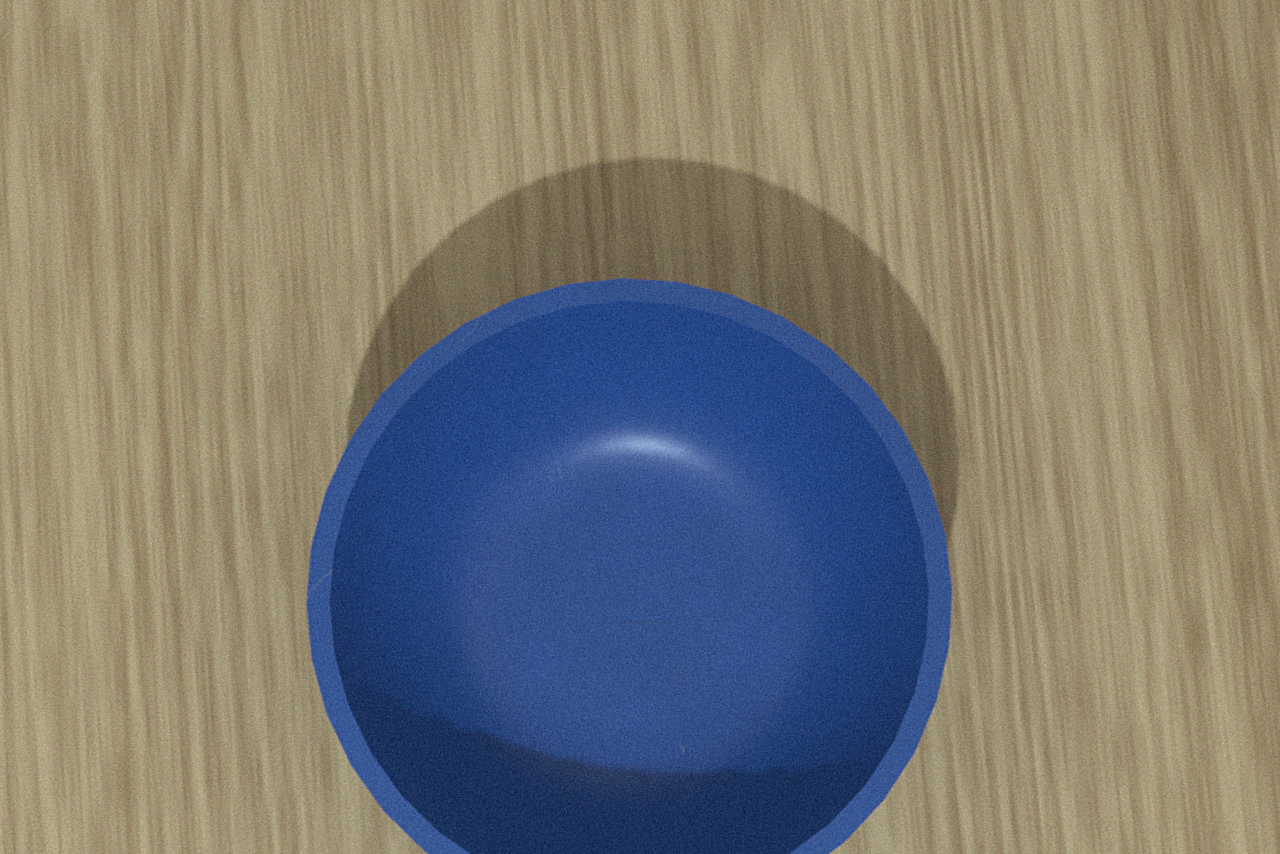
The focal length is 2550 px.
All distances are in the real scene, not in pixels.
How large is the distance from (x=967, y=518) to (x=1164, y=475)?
0.093ft

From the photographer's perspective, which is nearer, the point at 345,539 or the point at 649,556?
the point at 345,539

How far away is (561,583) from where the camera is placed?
35.3 centimetres

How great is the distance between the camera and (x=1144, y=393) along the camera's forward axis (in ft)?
1.184

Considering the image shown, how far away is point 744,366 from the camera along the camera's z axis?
0.342 metres

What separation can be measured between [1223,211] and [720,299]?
0.080 metres

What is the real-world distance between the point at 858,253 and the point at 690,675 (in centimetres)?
6.5

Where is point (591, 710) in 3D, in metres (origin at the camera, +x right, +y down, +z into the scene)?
(-0.007, 0.039, 0.351)

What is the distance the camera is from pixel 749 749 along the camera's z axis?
1.141 feet

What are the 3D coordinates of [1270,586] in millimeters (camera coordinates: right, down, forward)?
(88, 22, 357)

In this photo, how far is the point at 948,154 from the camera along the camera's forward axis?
365mm

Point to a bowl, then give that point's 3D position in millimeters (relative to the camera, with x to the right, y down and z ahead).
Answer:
(629, 583), at (-1, 22, 353)

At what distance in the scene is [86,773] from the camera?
0.354 metres

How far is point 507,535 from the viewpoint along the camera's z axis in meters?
0.354

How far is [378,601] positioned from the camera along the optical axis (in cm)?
34.1

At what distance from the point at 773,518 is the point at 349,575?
0.060 m

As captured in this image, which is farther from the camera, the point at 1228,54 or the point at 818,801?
the point at 1228,54
